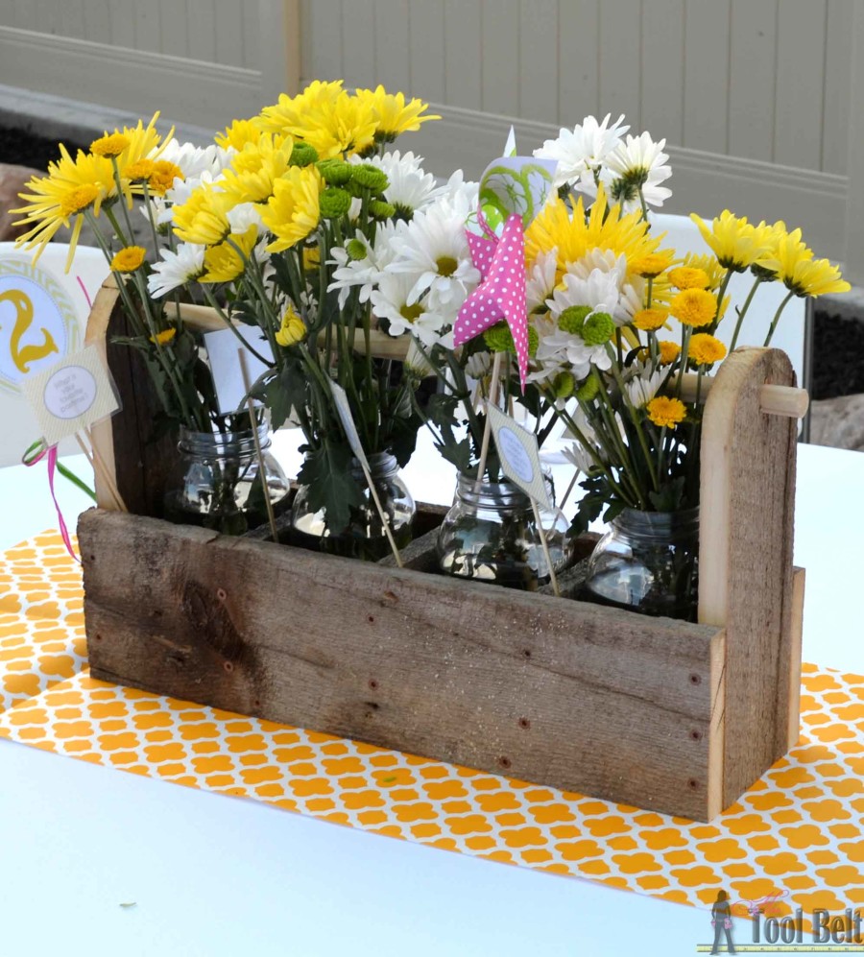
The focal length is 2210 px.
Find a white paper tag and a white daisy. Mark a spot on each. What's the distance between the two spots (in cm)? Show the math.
White paper tag: pixel (518, 455), depth ≈ 165.1 cm
White daisy: pixel (437, 253), depth ≈ 163.7 cm
Difference across the image ≈ 16.1 cm
Depth difference = 165.1 − 163.7 = 1.4 cm
Total distance = √(difference across the image² + depth difference²) = √(16.1² + 1.4²) = 16.2 cm
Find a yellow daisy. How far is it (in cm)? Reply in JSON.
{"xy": [588, 233], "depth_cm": 161.8}
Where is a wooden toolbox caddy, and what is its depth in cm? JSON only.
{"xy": [470, 630], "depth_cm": 173.0}
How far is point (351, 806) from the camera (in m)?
1.739
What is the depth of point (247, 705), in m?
1.888
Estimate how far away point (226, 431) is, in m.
1.916
